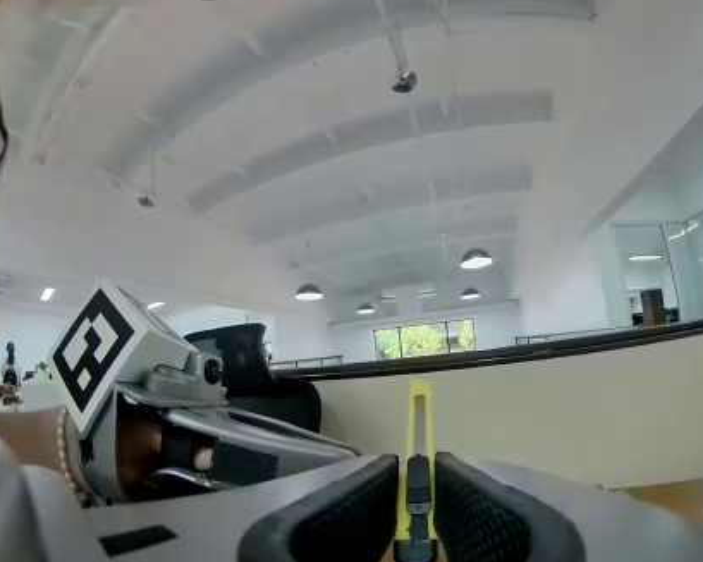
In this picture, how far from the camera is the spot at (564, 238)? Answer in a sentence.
From the lens, the spot at (564, 238) is about 2.78 m away.
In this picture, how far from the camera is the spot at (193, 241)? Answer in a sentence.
From the lens, the spot at (193, 241) is about 4.65 m away.
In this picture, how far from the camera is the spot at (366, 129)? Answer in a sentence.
From the lens, the spot at (366, 129) is about 3.15 m away.
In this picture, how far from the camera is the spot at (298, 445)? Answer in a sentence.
From the lens, the spot at (298, 445) is about 0.12 m away.
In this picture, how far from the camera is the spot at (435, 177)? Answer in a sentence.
From the lens, the spot at (435, 177) is about 3.80 m away.
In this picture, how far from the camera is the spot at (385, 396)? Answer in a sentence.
From the lens, the spot at (385, 396) is about 0.58 m away.
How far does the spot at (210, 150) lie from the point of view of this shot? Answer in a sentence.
The spot at (210, 150) has a depth from the camera of 3.35 m.
